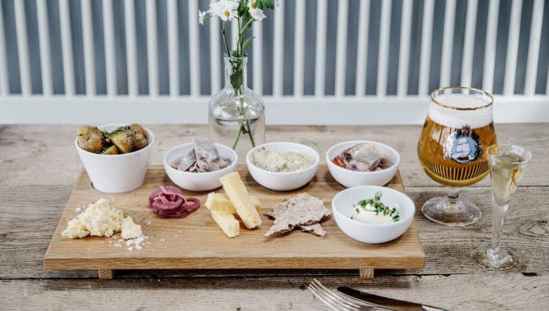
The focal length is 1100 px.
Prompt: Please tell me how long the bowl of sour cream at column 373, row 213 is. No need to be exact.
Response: 0.1 metres

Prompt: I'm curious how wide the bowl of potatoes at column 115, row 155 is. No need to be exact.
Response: 0.1 metres

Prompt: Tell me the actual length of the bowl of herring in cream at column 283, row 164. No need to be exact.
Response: 0.1 metres

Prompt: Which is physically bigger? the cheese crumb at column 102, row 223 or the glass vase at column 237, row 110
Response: the glass vase

